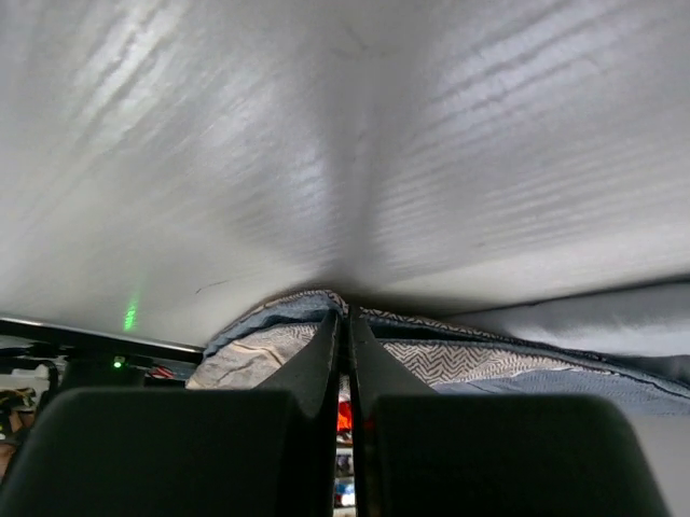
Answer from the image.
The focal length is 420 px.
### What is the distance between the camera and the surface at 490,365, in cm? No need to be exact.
16 cm

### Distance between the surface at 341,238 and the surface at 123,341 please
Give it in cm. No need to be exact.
30 cm

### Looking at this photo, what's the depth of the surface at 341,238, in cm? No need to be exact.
10 cm

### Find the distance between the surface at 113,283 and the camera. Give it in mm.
174 mm

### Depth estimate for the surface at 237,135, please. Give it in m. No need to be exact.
0.07 m

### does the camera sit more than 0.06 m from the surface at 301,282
yes

